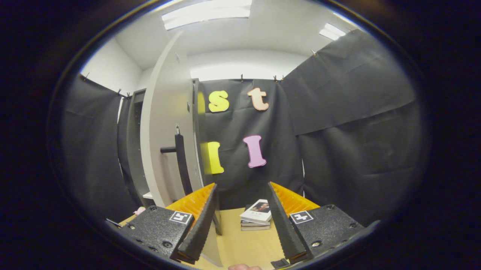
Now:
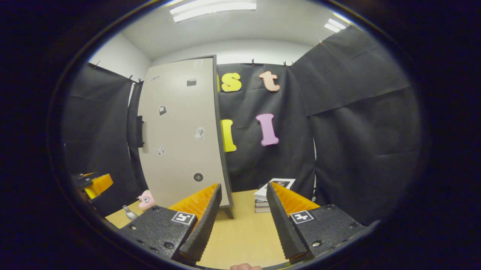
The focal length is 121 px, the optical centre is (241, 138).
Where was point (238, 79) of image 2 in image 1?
[225, 98]
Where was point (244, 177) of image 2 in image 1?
[231, 196]
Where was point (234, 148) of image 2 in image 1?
[221, 170]
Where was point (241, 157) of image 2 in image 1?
[228, 179]
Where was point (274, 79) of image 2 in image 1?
[263, 97]
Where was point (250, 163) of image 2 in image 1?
[237, 186]
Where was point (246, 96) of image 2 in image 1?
[234, 117]
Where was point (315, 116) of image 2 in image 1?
[304, 135]
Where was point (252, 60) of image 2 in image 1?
[241, 76]
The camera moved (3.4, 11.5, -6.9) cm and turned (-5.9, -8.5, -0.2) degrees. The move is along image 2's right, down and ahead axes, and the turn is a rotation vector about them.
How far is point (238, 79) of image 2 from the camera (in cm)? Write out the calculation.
Match in image 1: (225, 98)
Lens distortion: too large to triangulate
Estimated depth ≈ 126.9 cm
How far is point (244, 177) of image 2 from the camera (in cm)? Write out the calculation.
Match in image 1: (231, 196)
Lens distortion: too large to triangulate
Estimated depth ≈ 115.6 cm
